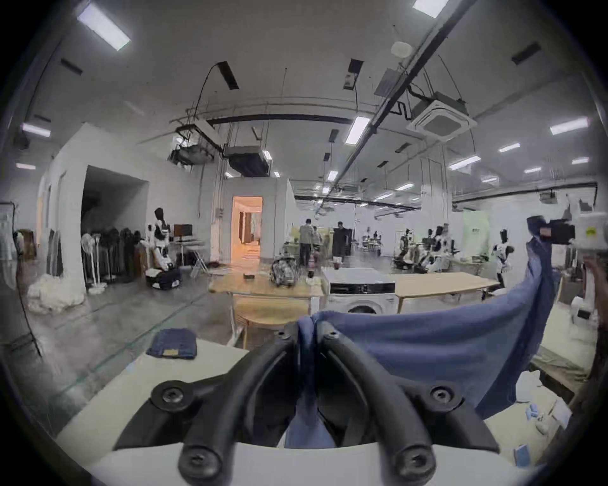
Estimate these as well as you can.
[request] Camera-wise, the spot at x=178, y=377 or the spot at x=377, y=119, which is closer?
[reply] spot at x=178, y=377
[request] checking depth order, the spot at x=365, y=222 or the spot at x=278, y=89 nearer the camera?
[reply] spot at x=278, y=89
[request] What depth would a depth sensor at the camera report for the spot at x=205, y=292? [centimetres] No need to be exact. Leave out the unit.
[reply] 309
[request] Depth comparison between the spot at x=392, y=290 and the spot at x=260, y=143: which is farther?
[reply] spot at x=260, y=143
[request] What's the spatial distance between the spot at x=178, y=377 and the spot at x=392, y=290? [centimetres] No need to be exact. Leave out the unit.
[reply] 157
